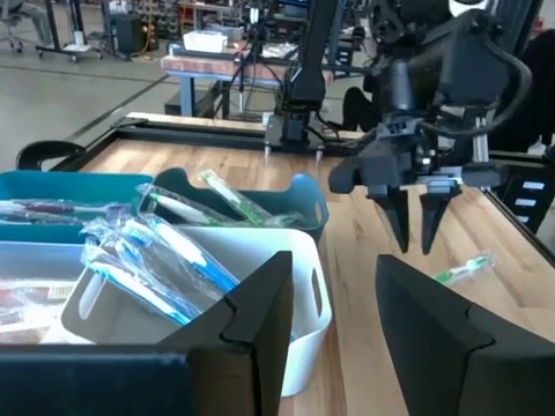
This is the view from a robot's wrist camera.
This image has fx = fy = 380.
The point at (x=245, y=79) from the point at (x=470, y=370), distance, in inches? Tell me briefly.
The point at (x=470, y=370) lies at a distance from the point at (x=245, y=79) of about 68.9 in.
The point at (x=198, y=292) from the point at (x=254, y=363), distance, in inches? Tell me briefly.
The point at (x=254, y=363) lies at a distance from the point at (x=198, y=292) of about 12.1 in.
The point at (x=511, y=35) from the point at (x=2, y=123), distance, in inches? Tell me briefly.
The point at (x=2, y=123) lies at a distance from the point at (x=511, y=35) of about 146.3 in.
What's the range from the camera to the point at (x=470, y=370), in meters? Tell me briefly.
The point at (x=470, y=370) is at a depth of 0.057 m.
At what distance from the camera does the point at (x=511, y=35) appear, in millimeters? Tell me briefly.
Seen from the camera, the point at (x=511, y=35) lies at a depth of 659 mm.
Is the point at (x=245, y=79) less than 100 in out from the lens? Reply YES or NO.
YES
